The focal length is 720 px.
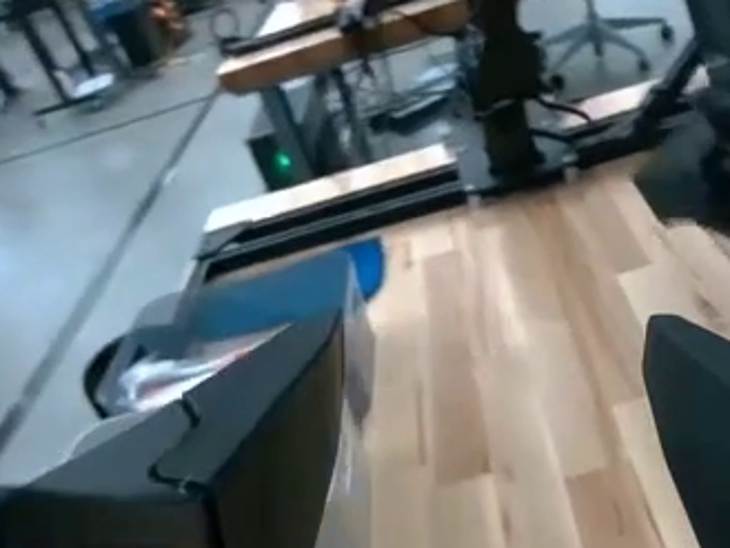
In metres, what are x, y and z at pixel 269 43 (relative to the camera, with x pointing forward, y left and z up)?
(1.865, 0.244, 0.600)

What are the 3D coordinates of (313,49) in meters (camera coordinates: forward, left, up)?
(1.746, 0.122, 0.548)

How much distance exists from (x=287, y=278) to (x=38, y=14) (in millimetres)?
5922

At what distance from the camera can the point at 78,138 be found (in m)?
5.38

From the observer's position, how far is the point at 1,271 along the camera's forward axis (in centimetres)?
367.6

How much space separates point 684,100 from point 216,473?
0.79m

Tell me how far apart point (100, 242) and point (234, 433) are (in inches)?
146.68

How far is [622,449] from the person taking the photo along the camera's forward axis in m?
0.45

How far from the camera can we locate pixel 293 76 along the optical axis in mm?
1790

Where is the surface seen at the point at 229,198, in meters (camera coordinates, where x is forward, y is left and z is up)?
(3.493, 0.635, 0.364)

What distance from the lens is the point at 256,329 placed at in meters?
0.72

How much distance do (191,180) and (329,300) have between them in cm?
334.1

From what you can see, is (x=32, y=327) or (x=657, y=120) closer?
(x=657, y=120)

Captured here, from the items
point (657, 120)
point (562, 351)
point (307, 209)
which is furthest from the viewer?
point (307, 209)

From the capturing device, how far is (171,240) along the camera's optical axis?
328.7 cm

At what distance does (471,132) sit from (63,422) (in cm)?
192.4

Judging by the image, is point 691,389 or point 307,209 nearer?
point 691,389

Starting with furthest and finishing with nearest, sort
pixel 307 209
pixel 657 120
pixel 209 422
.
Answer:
pixel 307 209, pixel 657 120, pixel 209 422

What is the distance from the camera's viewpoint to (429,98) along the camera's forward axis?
2.89 metres

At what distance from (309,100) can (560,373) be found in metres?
1.86

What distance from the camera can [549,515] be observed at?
1.419ft

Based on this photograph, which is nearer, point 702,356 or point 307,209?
point 702,356

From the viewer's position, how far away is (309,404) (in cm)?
8.8
